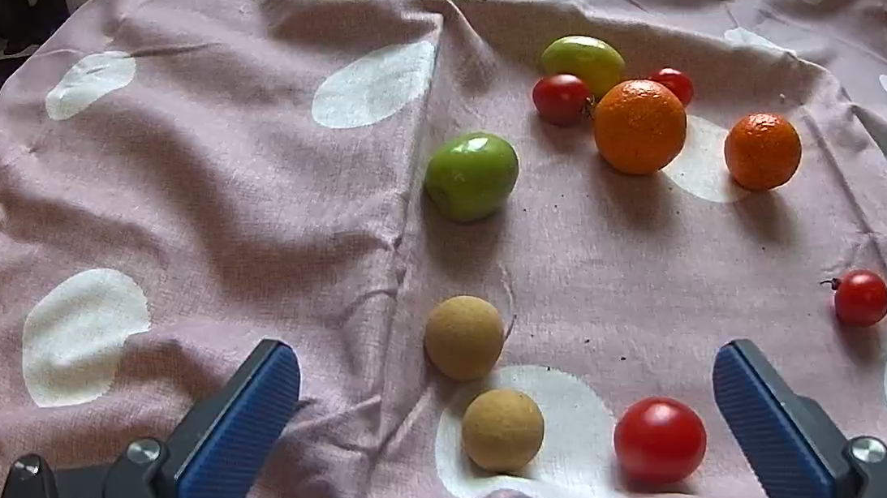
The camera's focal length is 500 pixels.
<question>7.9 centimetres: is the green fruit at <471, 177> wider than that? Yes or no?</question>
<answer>No.</answer>
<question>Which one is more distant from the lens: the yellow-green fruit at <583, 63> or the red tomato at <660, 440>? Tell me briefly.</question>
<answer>The yellow-green fruit.</answer>
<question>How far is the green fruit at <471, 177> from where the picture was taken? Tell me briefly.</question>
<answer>19.1 centimetres, roughly.</answer>
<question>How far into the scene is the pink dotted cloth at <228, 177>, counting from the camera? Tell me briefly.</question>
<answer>The camera is 18.1 centimetres from the pink dotted cloth at <228, 177>.</answer>
